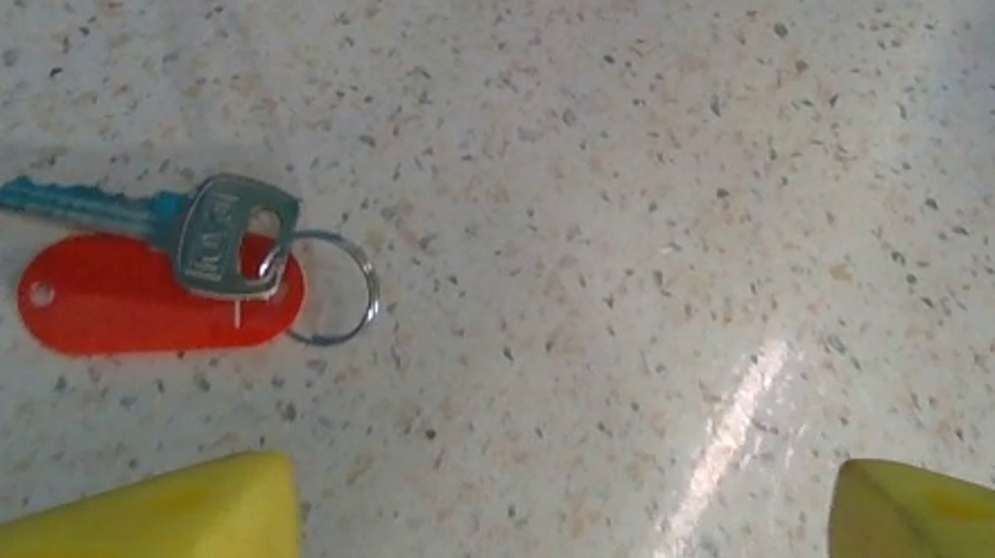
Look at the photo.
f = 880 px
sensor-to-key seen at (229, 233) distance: 16.7 centimetres.
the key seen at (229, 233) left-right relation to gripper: Left.
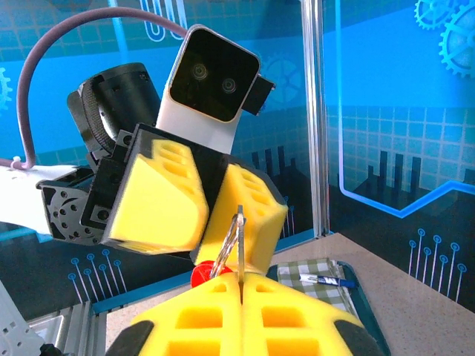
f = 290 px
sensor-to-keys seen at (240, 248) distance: 8.6 centimetres.
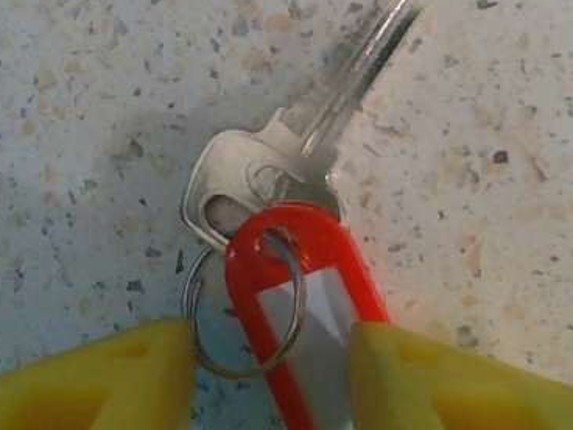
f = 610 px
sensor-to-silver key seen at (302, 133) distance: 9.6 centimetres.
